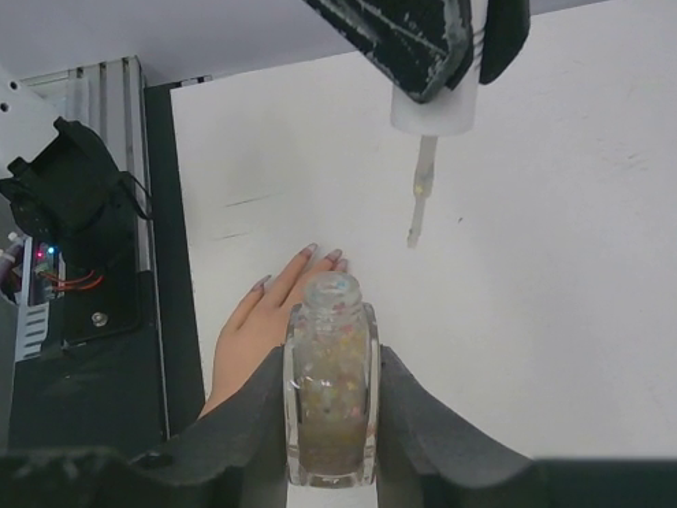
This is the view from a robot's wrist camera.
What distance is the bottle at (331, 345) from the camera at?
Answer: 11cm
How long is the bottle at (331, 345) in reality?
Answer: 5cm
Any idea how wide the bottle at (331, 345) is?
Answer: 2cm
